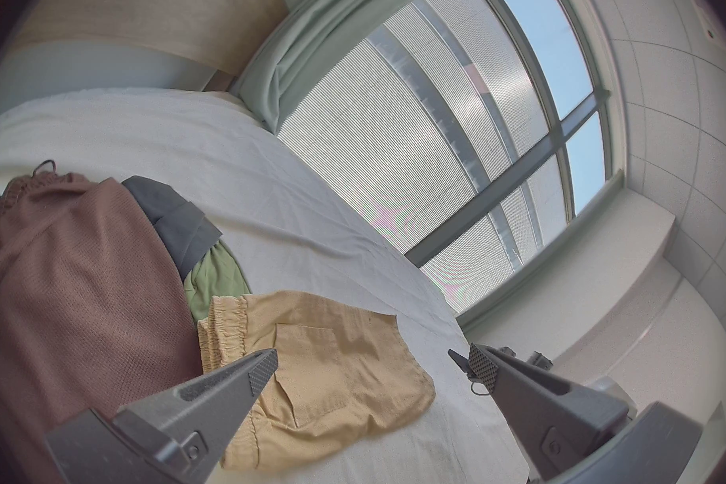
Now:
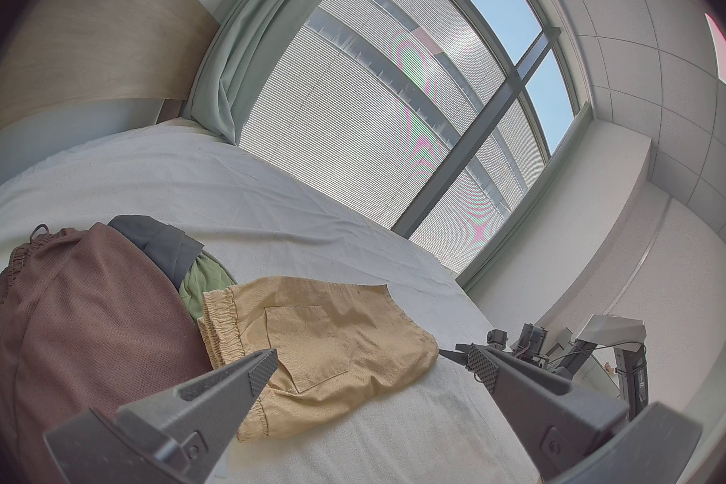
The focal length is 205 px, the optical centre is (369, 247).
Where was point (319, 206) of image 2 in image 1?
[343, 217]
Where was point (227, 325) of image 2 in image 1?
[233, 341]
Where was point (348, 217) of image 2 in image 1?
[368, 234]
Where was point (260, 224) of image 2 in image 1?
[283, 223]
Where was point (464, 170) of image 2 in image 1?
[487, 215]
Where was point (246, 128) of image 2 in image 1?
[288, 121]
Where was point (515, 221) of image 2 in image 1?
[527, 273]
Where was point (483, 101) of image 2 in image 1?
[518, 148]
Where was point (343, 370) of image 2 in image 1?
[342, 404]
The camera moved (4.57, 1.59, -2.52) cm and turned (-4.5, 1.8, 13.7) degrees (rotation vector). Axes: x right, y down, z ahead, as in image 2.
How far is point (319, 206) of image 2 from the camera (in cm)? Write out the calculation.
Match in image 1: (343, 217)
Lens distortion: small
With the camera's turn undone = (343, 217) rotated by (4.5, -1.8, -13.7) degrees = (328, 208)
Shift in x = 328 - 319 = 9 px, too small to triangulate
Depth by eye ~ 89.6 cm
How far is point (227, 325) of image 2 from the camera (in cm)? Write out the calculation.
Match in image 1: (233, 341)
Lens distortion: too large to triangulate
Depth by eye ~ 18.2 cm
